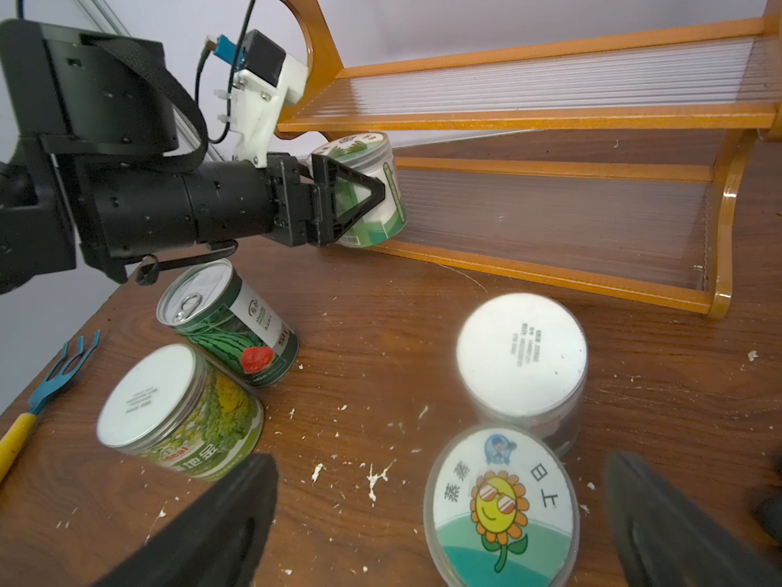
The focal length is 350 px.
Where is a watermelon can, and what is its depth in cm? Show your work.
Pixel: (230, 327)
Endpoints: (179, 276), (280, 377)
Size in pixels = sqrt((280 - 179)^2 + (377 - 276)^2) = 143 px
Physical size: about 14.0 cm
Depth = focal length * physical size / size in pixels = 350 * 14.0 / 143 = 34.3 cm
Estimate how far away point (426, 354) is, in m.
0.372
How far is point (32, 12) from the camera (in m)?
0.545
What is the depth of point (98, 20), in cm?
61.8
